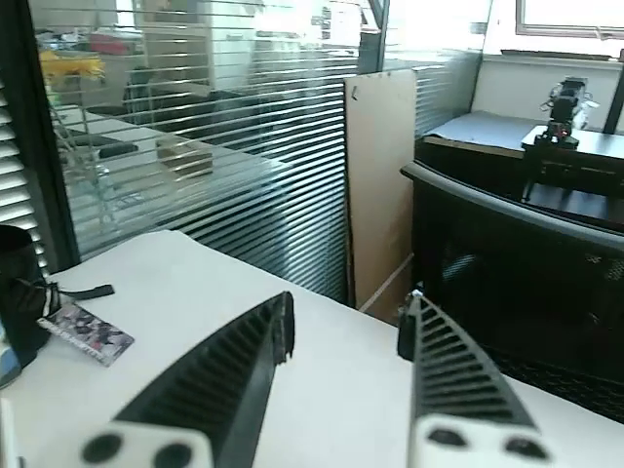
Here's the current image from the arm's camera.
Prompt: What's the minimum gripper opening that fits around the small card, in millimeters? Tell me briefly.
Response: About 47mm across.

Prompt: Report the longest visible dimension of the small card. Report lengths in millimeters. Tell me briefly.
Response: Probably 93mm.

Prompt: i need the depth for the small card
Report lengths in millimeters. Tell me briefly.
Response: 529mm from the camera.

Prompt: dist the small card @ (87, 333) to the black cup @ (15, 302), in millimeters? Tell me briefly.
Response: Looks like 85mm.

Prompt: How far back from the lens is the black cup, in millimeters? Tell me briefly.
Response: The depth is 480mm.

